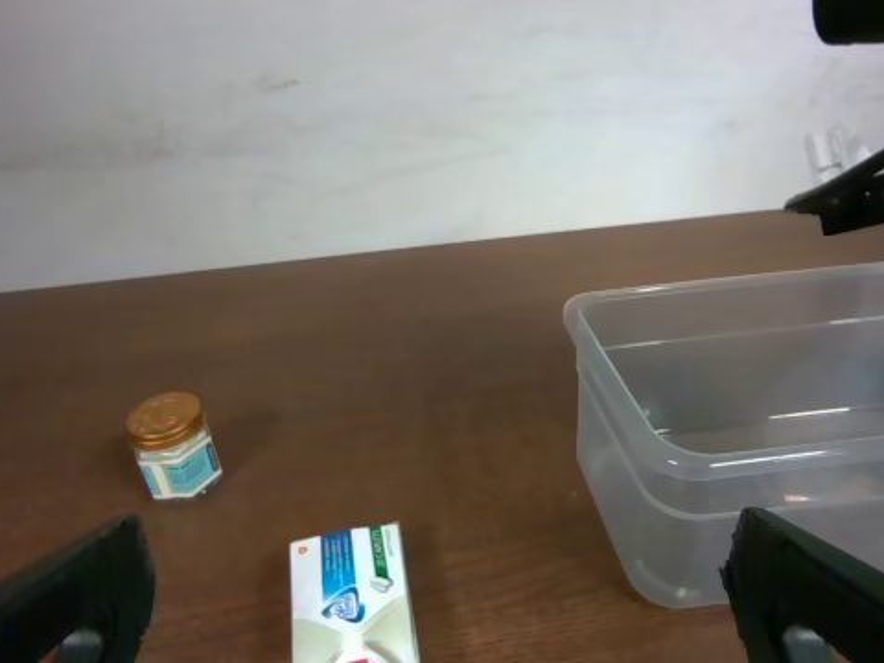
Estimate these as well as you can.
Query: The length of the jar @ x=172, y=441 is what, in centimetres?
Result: The real-world length of the jar @ x=172, y=441 comes to approximately 5.9 cm.
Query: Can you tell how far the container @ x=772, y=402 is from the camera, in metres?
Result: Looking through the camera, the container @ x=772, y=402 is about 0.346 m away.
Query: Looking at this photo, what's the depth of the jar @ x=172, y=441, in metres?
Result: From the lens, the jar @ x=172, y=441 is about 0.317 m away.
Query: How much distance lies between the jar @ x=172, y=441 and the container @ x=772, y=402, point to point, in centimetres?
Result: The straight-line distance between the jar @ x=172, y=441 and the container @ x=772, y=402 is 33.8 cm.
